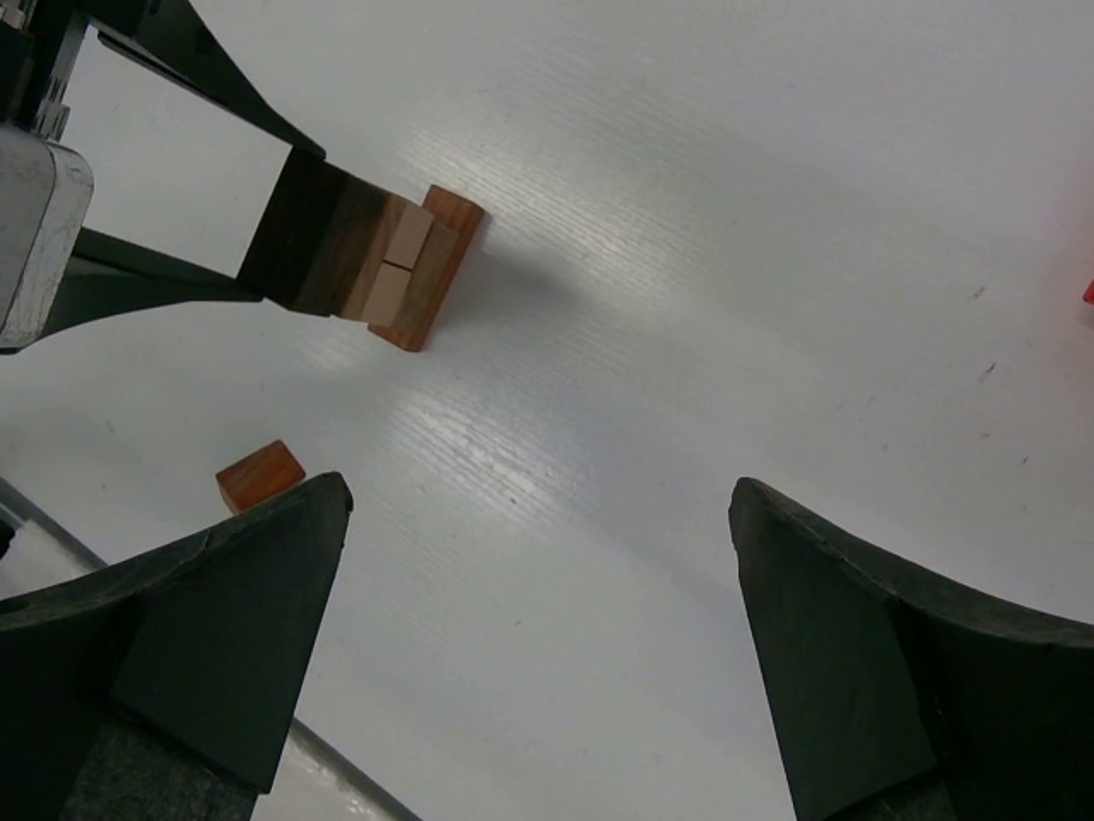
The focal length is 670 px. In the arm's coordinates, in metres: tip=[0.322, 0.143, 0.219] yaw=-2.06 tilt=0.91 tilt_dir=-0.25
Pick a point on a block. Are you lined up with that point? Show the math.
Block: at (264, 474)
Spot straight below the gripper: (668, 443)
Gap right in the image: about -0.238 m
Gap up in the image: about -0.023 m
Image right, in the arm's axes = (cos(yaw), sin(yaw)) = (cos(-2.06), sin(-2.06)) = (-0.470, -0.883)
Image up, in the arm's axes = (-sin(yaw), cos(yaw)) = (0.883, -0.470)
Move = gap right * image right + gap up * image up = -0.238 * (-0.470, -0.883) + (-0.023) * (0.883, -0.470) = (0.092, 0.221) m
Target = tip + move = (0.322, 0.143) + (0.092, 0.221) = (0.414, 0.364) m
Distance to move = sqrt(0.092^2 + 0.221^2) = 0.239 m
Lined up (within 0.02 m)? 0.239 >= 0.02, so no
